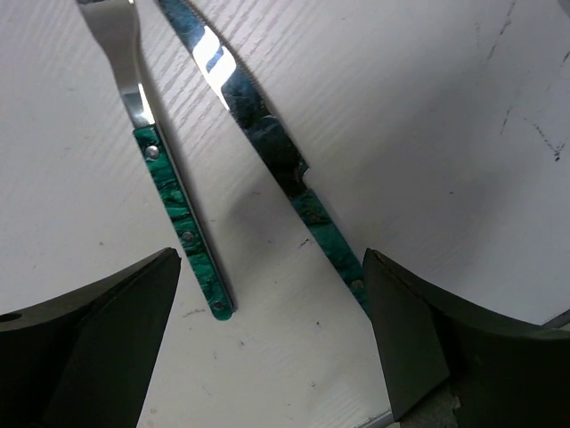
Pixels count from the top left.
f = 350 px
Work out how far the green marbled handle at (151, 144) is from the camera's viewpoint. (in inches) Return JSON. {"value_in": 6.4}
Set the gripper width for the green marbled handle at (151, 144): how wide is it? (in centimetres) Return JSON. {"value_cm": 1.3}
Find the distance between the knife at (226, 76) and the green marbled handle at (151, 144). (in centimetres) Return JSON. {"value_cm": 4.7}
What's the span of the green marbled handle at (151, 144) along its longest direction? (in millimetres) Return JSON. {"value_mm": 113}
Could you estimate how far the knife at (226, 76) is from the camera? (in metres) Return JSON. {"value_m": 0.154}
